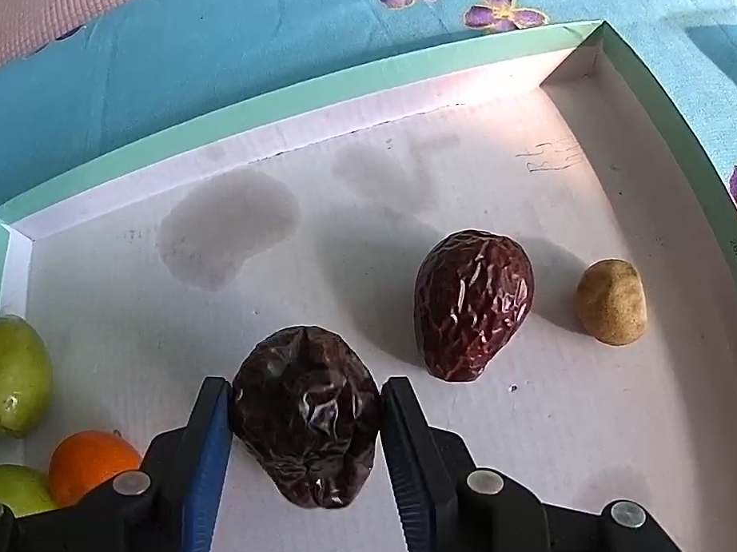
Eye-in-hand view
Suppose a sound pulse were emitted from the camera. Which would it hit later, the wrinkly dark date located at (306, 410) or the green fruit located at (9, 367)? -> the green fruit
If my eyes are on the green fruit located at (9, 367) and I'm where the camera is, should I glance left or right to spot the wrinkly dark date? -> right
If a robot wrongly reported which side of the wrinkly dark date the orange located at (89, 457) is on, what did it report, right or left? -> right
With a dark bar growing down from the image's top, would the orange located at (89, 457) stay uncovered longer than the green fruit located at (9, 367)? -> yes
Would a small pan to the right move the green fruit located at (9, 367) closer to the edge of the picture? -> yes
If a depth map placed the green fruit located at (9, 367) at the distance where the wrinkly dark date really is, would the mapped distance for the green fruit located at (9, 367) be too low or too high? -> too low
